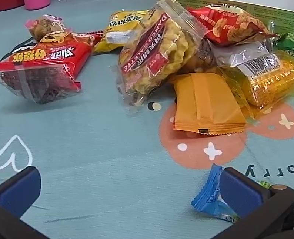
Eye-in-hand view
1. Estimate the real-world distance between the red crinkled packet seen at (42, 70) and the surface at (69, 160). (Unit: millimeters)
87 millimeters
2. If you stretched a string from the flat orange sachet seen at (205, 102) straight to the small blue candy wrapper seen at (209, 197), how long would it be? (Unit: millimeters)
100 millimeters
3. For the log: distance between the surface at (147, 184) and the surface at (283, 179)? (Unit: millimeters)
113 millimeters
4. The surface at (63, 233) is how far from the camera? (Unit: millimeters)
177 millimeters
